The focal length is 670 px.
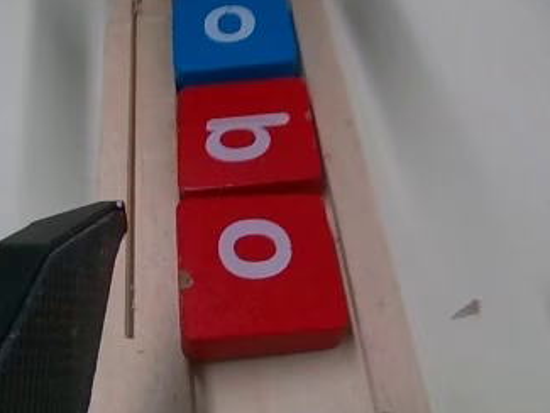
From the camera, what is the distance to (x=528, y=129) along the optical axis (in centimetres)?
17.0

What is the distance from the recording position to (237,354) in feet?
0.431

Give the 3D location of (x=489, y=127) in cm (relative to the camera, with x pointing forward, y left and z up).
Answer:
(17.0, -5.5, 2.0)

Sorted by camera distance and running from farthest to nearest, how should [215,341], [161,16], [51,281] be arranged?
1. [161,16]
2. [215,341]
3. [51,281]

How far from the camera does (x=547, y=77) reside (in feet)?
0.595

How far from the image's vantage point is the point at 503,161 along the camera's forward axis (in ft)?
0.539

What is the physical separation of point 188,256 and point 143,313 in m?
0.016

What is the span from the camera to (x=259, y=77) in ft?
0.549

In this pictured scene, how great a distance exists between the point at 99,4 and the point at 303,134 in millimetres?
92

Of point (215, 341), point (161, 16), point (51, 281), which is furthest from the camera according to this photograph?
point (161, 16)

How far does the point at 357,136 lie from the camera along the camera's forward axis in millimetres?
169

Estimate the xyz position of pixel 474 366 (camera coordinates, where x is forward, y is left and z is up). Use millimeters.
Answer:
(134, -39, -31)

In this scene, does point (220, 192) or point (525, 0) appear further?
point (525, 0)

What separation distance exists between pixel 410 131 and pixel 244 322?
0.236 feet

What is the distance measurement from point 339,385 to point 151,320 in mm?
40

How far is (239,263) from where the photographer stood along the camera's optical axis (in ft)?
0.444

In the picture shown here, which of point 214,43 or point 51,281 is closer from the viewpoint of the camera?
point 51,281

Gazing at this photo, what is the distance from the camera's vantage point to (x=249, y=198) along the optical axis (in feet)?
0.473

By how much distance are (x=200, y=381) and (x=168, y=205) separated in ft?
0.140

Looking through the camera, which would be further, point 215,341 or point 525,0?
point 525,0

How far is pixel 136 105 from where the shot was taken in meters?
0.178

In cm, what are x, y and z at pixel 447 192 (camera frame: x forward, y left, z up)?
(15.9, -4.1, 0.4)

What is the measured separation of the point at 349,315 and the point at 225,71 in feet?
0.219
